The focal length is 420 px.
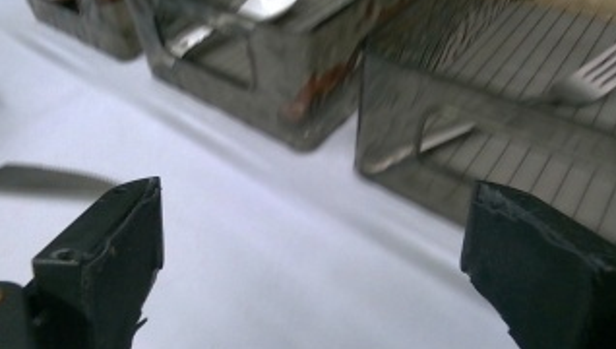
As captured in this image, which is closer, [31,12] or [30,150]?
[30,150]

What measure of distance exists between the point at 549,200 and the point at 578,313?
16.7cm

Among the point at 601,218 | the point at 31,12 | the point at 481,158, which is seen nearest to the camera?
the point at 601,218

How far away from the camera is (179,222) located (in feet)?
0.701

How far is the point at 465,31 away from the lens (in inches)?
11.97

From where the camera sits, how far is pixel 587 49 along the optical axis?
0.999ft

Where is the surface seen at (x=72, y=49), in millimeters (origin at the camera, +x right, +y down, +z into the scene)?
(-200, -106, 339)

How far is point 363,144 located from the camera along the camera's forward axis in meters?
0.212

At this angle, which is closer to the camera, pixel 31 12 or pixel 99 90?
pixel 99 90

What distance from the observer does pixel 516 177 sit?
8.95 inches

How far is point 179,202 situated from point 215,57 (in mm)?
141

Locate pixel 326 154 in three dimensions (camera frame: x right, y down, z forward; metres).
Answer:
(0.010, -0.012, 0.243)

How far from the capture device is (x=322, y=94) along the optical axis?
22.4 cm

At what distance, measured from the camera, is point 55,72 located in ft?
1.035

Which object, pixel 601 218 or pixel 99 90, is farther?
pixel 99 90

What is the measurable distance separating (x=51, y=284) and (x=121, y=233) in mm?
14

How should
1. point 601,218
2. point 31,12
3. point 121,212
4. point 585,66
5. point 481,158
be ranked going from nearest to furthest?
point 121,212 → point 601,218 → point 481,158 → point 585,66 → point 31,12

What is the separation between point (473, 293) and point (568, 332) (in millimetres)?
119

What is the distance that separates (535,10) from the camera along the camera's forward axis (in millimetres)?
345

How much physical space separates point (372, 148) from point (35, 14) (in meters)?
0.356

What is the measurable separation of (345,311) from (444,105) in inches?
3.65

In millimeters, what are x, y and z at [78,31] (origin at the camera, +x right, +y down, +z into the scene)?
(-193, -120, 335)

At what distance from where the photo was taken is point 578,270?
69 millimetres
